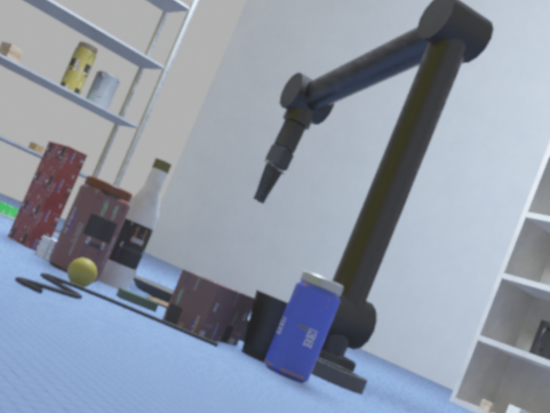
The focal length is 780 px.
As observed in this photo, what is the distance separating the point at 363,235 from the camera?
58.05 inches

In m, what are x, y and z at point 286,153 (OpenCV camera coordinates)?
(0.028, -0.133, 1.966)

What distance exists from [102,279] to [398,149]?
0.61m

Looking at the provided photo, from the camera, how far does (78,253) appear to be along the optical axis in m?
1.18

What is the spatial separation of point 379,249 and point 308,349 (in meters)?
0.50

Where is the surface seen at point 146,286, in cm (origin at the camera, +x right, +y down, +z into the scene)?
(-24.3, 15.2, 146.2)

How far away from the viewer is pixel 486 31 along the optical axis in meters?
1.53

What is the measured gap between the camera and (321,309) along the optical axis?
39.97 inches

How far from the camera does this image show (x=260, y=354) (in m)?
1.08

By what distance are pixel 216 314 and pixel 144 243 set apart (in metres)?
0.28

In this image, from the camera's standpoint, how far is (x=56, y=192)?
1.37 metres

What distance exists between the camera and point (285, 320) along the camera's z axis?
1026 mm

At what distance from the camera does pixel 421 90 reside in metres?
1.50

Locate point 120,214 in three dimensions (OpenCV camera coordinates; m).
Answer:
(-0.243, 0.013, 1.207)

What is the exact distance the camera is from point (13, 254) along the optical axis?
43.64 inches
